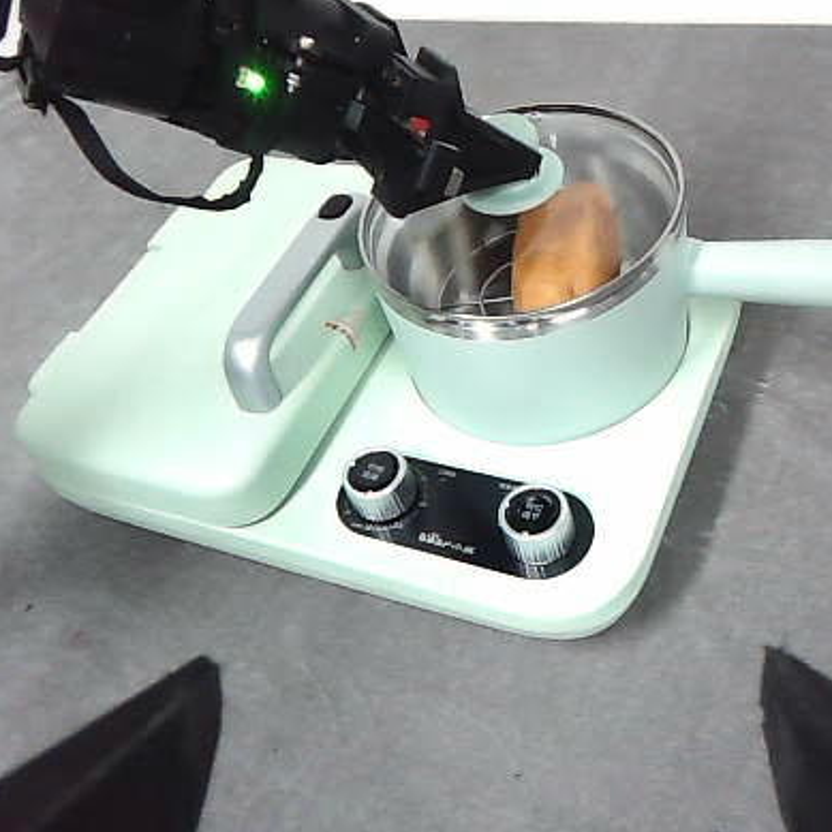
the orange-brown potato approach depth from the fingertips (cm): 35.4
required lateral move for the orange-brown potato: right
